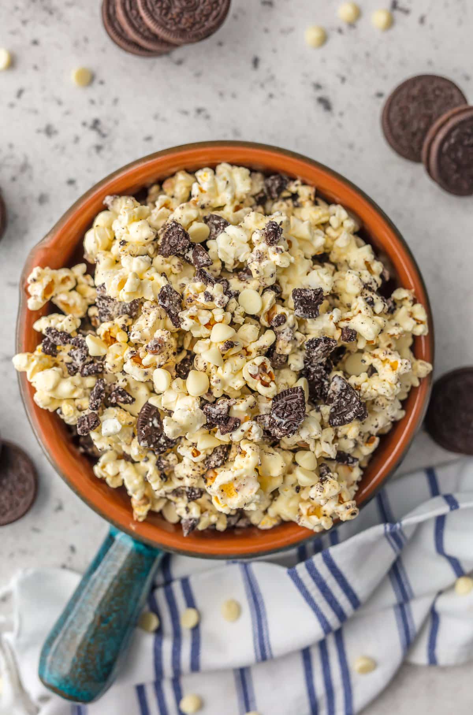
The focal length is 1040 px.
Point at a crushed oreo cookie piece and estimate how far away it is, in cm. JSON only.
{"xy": [151, 429], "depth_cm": 47.2}
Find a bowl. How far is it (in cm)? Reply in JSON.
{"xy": [71, 249], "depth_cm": 51.5}
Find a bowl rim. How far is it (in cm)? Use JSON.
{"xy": [298, 531], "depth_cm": 50.8}
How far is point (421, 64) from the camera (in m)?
0.596
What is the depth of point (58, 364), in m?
0.500
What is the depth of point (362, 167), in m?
0.591
